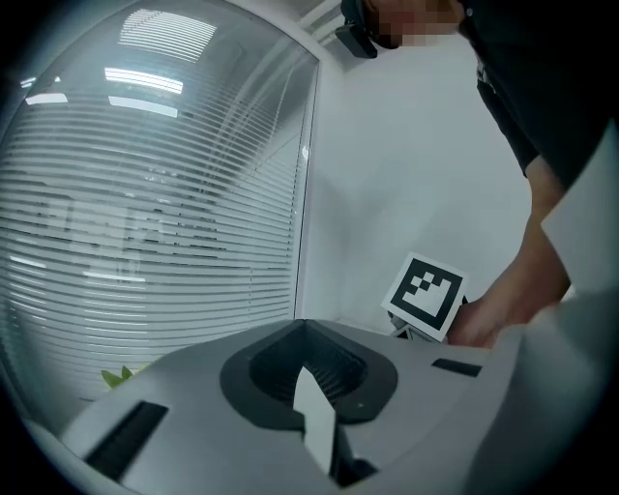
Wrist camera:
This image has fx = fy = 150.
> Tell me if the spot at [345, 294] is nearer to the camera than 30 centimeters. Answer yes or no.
No.
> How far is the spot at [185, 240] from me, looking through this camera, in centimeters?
Somewhere near 29.0 centimeters.
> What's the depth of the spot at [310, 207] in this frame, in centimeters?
It's 54.3 centimeters away.
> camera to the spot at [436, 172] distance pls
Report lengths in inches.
Somewhere near 16.3 inches.
